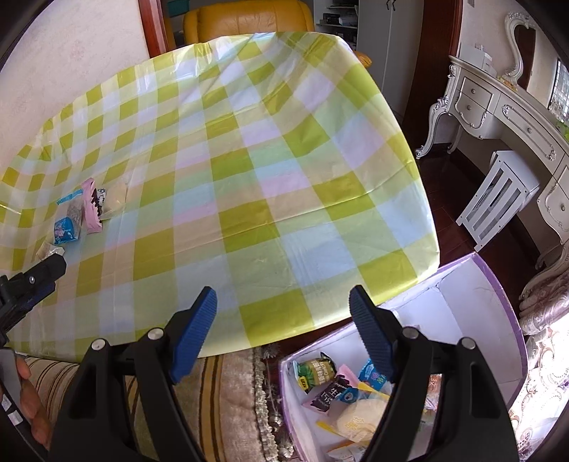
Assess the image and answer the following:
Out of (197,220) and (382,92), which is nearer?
(197,220)

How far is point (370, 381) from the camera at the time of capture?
215mm

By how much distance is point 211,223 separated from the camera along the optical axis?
0.765 feet

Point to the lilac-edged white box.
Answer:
(480, 284)

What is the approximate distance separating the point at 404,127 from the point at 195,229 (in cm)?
171.8

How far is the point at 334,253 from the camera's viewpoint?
20.5cm

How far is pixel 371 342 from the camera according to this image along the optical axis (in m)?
0.081

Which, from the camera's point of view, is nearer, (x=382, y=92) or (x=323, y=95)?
(x=323, y=95)

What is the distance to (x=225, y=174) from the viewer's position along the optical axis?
27.7 centimetres

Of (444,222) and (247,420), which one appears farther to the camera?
(444,222)

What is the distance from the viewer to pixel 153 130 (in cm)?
37.1

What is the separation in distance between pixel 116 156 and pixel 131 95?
0.666 feet

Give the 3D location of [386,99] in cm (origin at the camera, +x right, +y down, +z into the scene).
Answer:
(92.1, -120.8, 153.5)

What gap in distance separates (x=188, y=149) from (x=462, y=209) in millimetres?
1427

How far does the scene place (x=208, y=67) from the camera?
16.31 inches

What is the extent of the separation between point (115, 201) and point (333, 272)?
0.298 meters

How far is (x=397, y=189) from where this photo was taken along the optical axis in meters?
0.219

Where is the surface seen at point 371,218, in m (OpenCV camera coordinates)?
(0.096, -0.018, 0.226)
